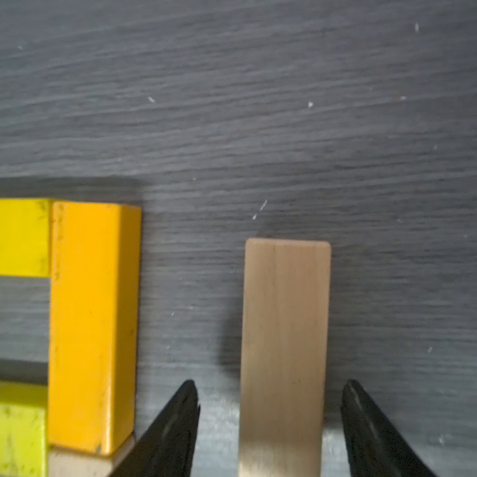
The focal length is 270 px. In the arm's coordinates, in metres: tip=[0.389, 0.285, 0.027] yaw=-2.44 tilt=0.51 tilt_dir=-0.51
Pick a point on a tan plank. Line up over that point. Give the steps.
Tan plank: at (283, 351)
Where the gripper would land: (278, 392)
Error right in the image ≈ 0.002 m
Error up in the image ≈ 0.016 m
Image right, in the arm's axes = (cos(yaw), sin(yaw)) = (cos(-2.44), sin(-2.44)) = (-0.764, -0.645)
Image up, in the arm's axes = (-sin(yaw), cos(yaw)) = (0.645, -0.764)
Move = error right · image right + error up · image up = 0.002 · (-0.764, -0.645) + 0.016 · (0.645, -0.764) = (0.009, -0.014) m
Target = tip + move = (0.389, 0.285) + (0.009, -0.014) = (0.398, 0.271) m
Length of the move = √(0.009² + (-0.014)²) = 0.017 m
Already lined up (within 0.02 m)? 0.017 < 0.02, so yes
